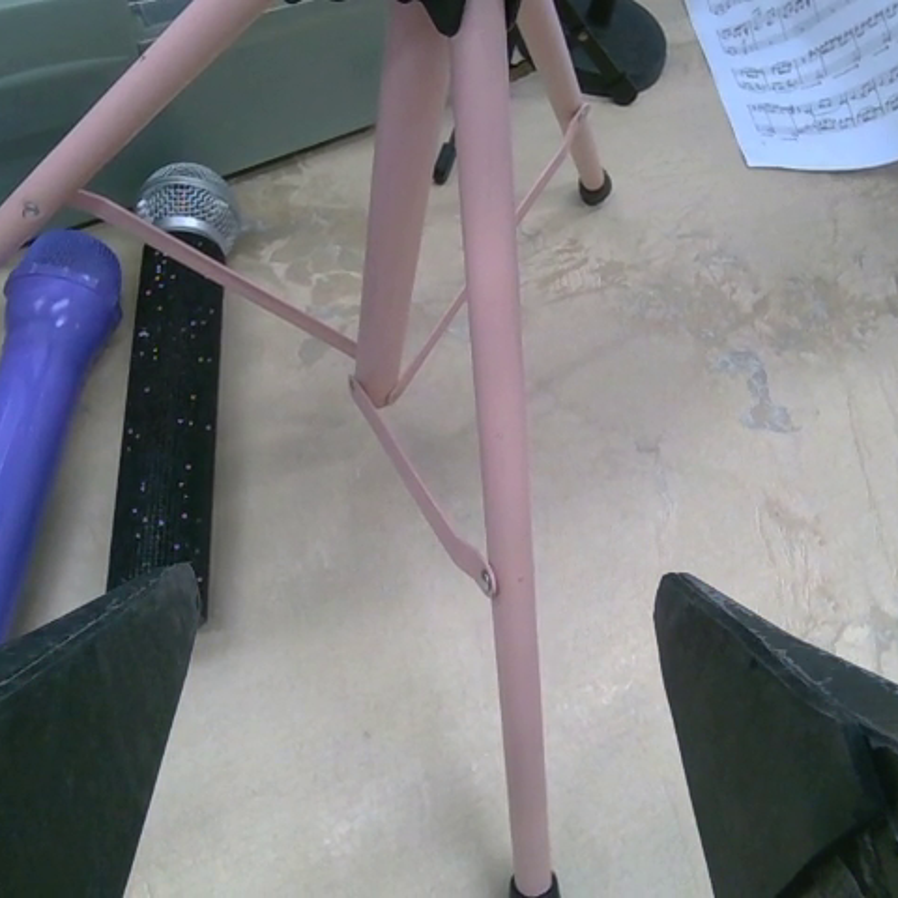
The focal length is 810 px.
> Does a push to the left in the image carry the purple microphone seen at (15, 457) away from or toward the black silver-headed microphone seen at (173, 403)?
Away from.
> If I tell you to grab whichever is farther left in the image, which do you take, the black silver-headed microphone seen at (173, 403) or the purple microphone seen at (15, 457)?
The purple microphone.
